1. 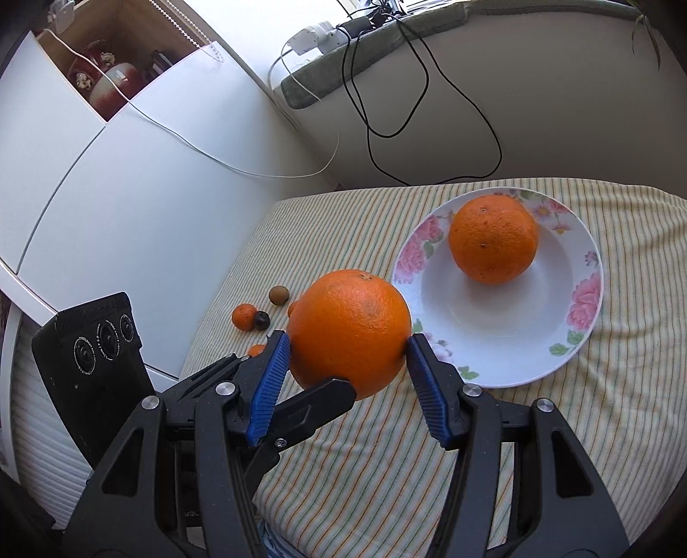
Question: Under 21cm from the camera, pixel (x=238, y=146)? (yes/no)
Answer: No.

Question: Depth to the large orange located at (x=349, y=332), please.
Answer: 10.2cm.

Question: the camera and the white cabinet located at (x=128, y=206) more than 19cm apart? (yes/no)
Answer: Yes.

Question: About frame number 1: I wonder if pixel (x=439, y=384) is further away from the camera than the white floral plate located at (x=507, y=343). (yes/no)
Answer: No.

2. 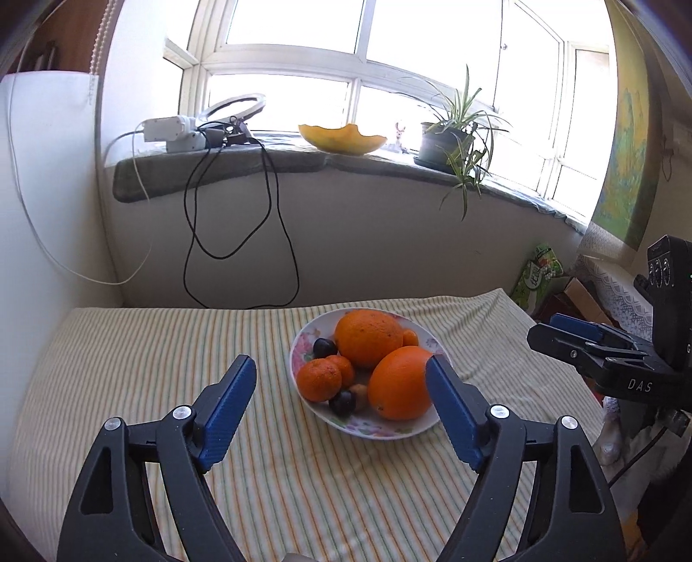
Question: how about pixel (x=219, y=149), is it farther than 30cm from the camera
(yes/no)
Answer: Yes.

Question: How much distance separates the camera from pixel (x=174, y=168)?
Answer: 36.6cm.

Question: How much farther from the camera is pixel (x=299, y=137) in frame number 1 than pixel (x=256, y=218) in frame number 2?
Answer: 11.5cm.

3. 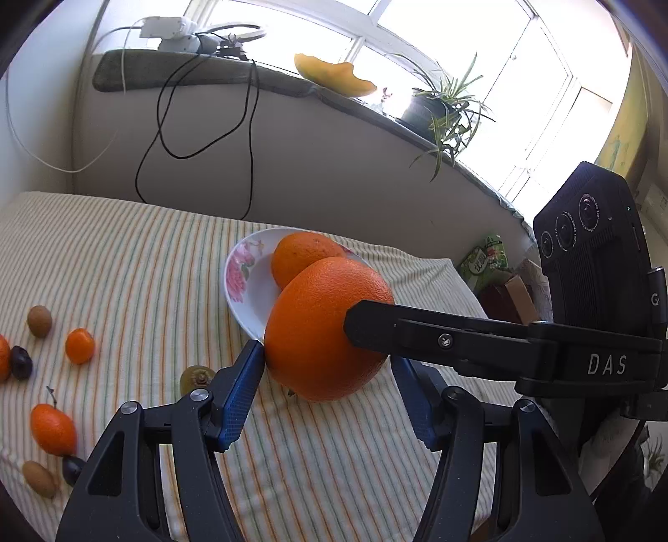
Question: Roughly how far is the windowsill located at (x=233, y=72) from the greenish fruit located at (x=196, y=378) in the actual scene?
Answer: 43.2cm.

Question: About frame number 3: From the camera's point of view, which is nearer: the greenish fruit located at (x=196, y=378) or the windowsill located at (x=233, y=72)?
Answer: The greenish fruit.

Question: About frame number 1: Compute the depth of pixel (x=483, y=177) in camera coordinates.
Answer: 45.1cm.

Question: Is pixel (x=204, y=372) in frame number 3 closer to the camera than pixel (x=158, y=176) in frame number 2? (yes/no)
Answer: Yes.

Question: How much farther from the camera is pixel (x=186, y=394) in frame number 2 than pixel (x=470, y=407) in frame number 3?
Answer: 16.0cm.

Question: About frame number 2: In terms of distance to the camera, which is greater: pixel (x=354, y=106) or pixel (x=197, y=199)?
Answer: Pixel (x=354, y=106).

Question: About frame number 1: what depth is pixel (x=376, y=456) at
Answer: 17.1cm.

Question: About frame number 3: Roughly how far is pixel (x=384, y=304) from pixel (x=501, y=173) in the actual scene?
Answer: 210.8cm.

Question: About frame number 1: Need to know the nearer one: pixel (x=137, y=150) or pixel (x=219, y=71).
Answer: Pixel (x=137, y=150).

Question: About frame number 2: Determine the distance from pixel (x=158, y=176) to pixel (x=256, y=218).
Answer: 21.0cm.

